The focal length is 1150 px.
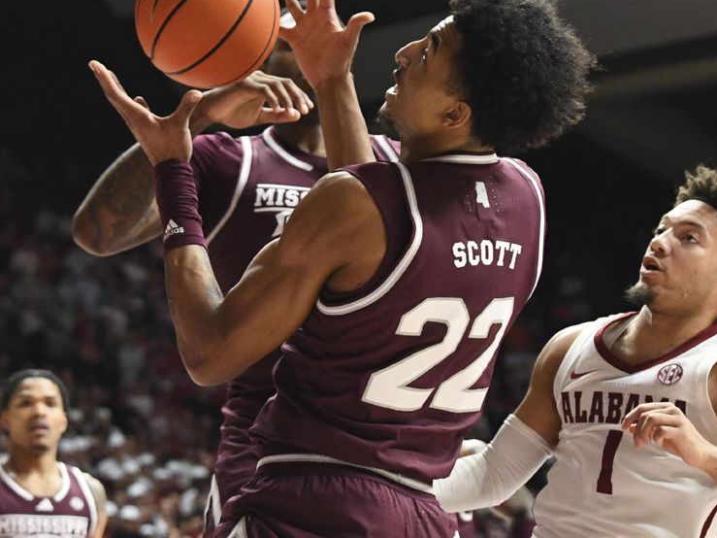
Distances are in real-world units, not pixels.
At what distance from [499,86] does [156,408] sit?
388 inches

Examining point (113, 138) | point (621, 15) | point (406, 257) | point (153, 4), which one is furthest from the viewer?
point (113, 138)

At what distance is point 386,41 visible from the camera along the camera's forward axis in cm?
956

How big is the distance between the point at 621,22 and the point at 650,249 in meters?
5.94

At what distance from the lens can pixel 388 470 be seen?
238 cm

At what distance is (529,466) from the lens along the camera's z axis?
321 centimetres

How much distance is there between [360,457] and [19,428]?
380cm

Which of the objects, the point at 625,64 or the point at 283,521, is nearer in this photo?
the point at 283,521

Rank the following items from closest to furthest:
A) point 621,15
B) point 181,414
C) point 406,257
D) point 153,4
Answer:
1. point 406,257
2. point 153,4
3. point 621,15
4. point 181,414

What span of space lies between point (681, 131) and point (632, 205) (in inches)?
74.3

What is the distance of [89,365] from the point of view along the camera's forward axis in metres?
11.8

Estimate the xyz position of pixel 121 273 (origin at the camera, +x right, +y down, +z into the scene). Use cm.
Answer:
(-271, 5, 1315)

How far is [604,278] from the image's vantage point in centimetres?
1437

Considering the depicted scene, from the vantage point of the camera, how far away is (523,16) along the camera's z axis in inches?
95.9

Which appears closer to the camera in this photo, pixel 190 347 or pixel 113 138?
pixel 190 347

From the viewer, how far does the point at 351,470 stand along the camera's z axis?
2353 millimetres

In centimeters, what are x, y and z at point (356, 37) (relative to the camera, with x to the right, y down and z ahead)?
(0, -53, 260)

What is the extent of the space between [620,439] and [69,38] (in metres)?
10.9

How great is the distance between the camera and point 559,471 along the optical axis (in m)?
3.10

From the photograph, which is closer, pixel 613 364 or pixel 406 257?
pixel 406 257

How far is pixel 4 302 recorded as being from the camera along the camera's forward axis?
464 inches

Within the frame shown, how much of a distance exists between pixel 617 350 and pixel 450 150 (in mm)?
959

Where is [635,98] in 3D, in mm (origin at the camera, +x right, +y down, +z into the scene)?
(2718, -1674, 11260)
